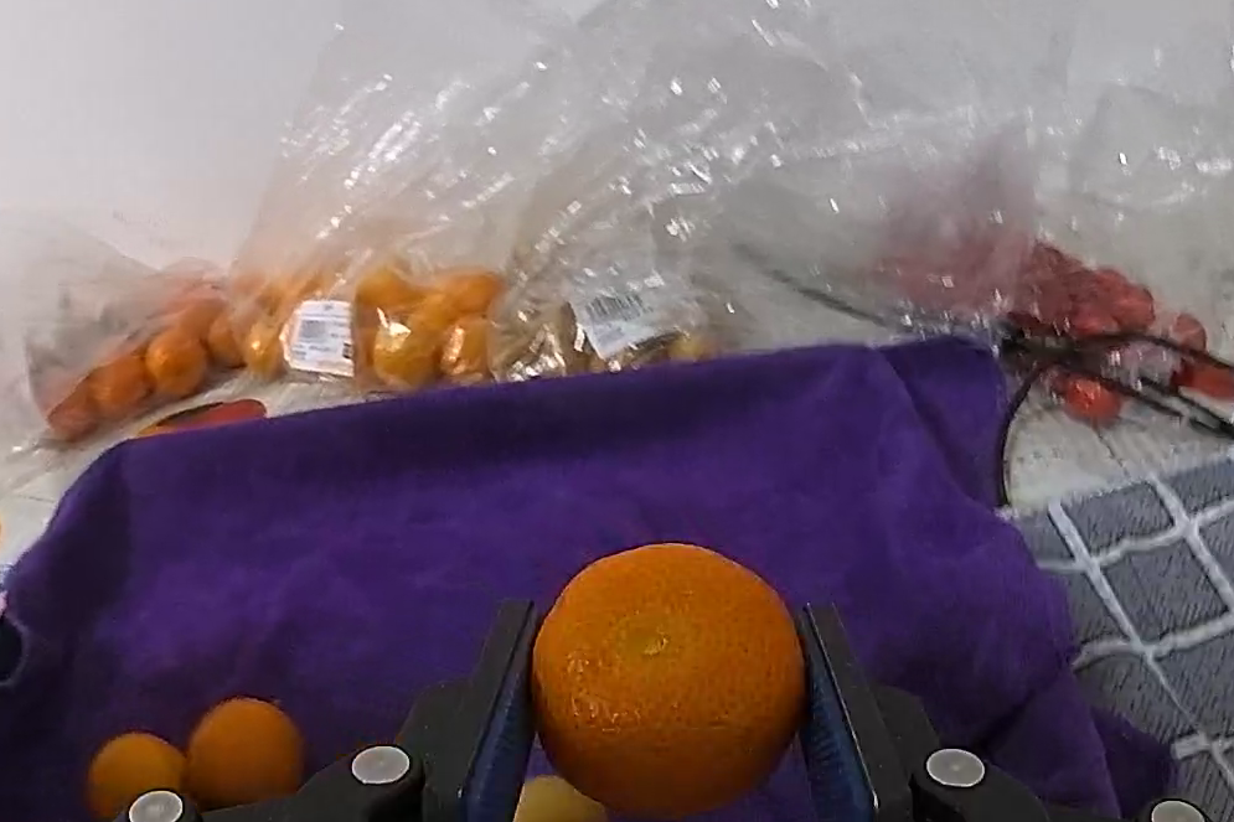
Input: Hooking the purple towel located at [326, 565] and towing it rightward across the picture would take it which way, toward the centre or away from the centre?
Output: toward the centre
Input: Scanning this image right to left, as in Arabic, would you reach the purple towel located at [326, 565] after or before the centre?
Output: after
